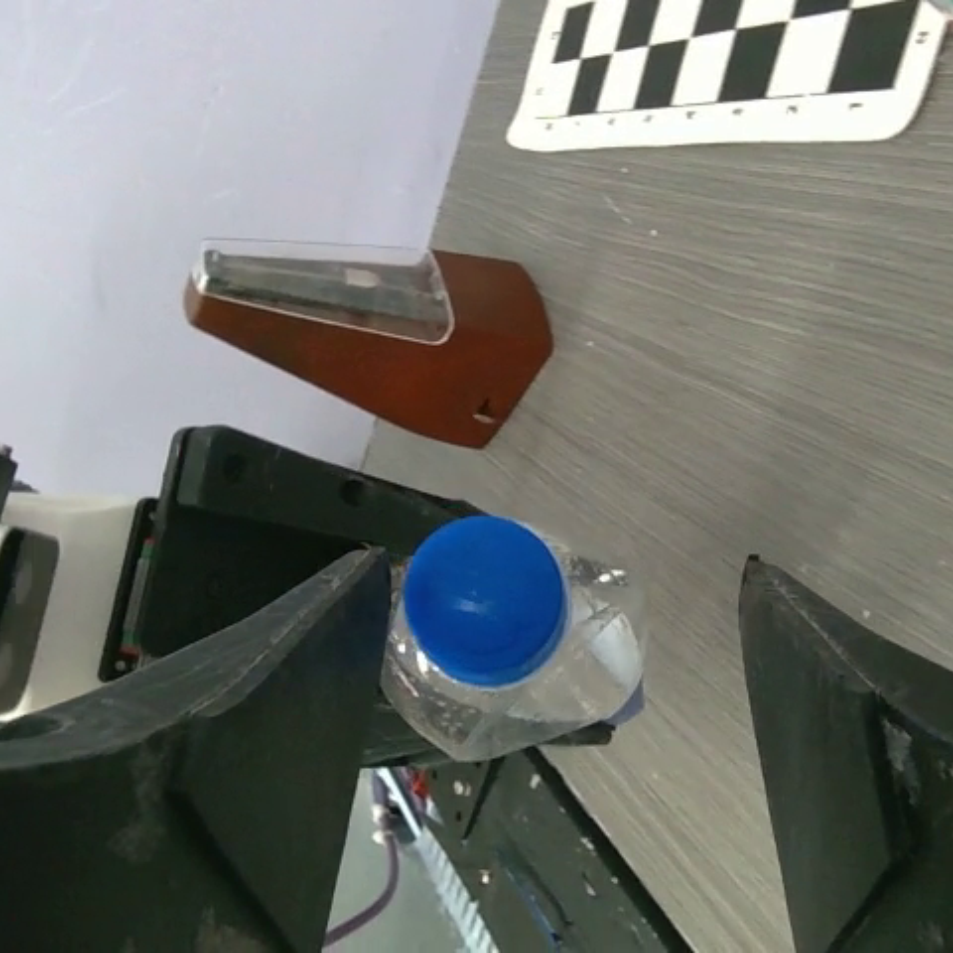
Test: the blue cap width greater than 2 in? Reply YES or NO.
NO
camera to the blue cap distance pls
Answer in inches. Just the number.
6
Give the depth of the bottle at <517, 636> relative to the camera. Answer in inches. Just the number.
6
